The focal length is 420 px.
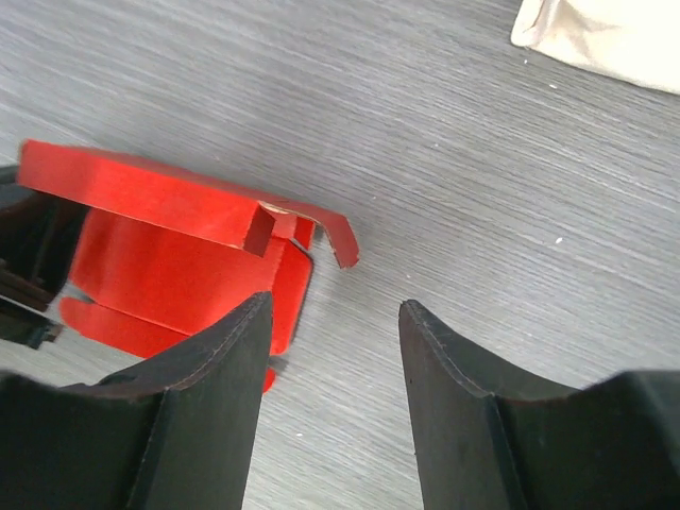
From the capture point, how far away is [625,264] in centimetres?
24.0

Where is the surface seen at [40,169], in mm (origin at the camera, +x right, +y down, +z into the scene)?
(-147, -42, 201)

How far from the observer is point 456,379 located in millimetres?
76

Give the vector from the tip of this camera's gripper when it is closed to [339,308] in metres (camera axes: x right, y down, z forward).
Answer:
(0.001, 0.016, 0.116)

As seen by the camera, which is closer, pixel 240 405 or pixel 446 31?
pixel 240 405

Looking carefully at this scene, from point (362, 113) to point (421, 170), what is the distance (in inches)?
2.00

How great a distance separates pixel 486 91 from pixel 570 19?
0.053m

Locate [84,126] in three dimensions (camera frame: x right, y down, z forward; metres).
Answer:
(-0.177, -0.088, 0.284)

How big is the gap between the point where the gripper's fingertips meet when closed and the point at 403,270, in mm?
117

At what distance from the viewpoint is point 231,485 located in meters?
0.095

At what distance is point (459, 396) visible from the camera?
7.2cm

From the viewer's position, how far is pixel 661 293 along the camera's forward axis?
0.238 meters

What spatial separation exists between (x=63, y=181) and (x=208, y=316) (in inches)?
4.44

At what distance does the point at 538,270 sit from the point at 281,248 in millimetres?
156

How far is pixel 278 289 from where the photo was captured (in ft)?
0.847

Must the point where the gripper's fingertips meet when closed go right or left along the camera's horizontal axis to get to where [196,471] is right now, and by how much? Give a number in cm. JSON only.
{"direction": "left", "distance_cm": 2.3}

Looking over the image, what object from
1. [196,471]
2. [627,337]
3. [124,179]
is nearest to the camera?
[196,471]

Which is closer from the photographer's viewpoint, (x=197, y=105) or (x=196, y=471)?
(x=196, y=471)

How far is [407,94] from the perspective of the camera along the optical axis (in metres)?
0.253

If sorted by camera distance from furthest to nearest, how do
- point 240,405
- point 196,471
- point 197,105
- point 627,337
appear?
point 197,105
point 627,337
point 240,405
point 196,471

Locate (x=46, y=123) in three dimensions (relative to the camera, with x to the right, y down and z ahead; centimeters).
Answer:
(-20.7, -9.2, 28.8)

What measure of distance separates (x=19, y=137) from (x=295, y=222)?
212mm

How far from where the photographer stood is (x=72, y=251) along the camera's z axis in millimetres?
236

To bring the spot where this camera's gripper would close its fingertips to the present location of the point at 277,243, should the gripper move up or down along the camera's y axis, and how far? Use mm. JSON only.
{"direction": "up", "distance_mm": 25}

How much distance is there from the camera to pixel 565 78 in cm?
24.0

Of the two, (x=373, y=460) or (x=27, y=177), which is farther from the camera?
(x=373, y=460)

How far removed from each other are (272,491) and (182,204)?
8.02 inches
